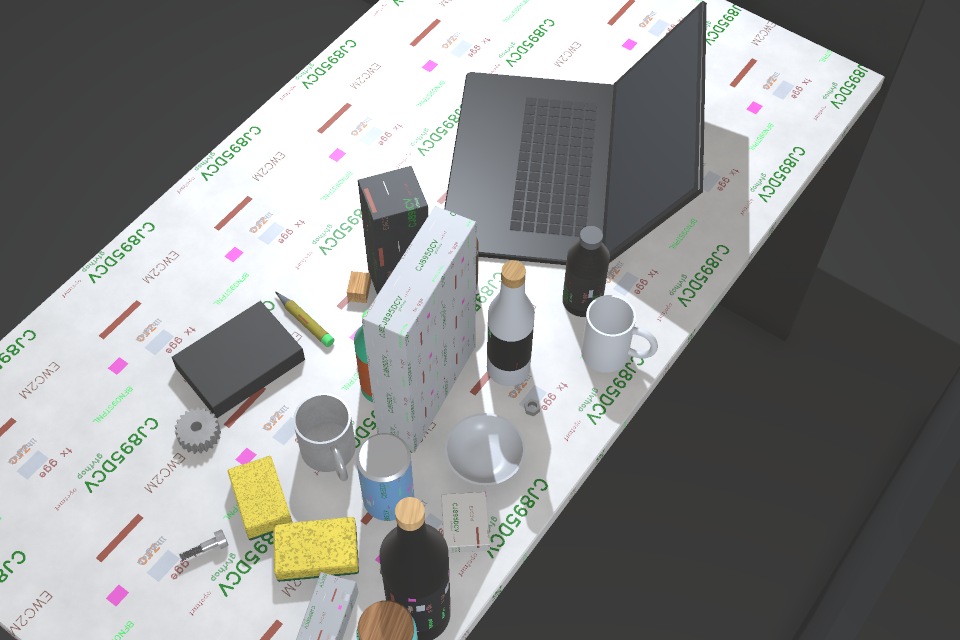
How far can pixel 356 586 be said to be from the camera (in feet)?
4.937

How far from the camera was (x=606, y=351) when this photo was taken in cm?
165.6

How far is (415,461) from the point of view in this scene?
1.626 metres

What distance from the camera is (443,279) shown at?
1.446 metres

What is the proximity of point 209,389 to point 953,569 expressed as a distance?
1529 mm

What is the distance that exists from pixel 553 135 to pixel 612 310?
36.5cm

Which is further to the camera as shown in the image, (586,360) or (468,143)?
(468,143)

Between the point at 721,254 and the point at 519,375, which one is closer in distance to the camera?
the point at 519,375

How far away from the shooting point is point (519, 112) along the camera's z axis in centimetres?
194.4

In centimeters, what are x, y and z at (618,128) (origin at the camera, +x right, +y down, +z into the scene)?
(21.2, -29.3, 190.1)

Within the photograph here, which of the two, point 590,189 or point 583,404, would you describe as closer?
point 583,404

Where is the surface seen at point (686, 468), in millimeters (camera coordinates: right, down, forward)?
(418, 300, 2510)

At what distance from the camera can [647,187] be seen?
174.7 cm

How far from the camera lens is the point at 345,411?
1596 millimetres

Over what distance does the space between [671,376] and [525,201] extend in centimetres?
89.9

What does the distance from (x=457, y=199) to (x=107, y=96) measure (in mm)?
1533

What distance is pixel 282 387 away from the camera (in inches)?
66.35
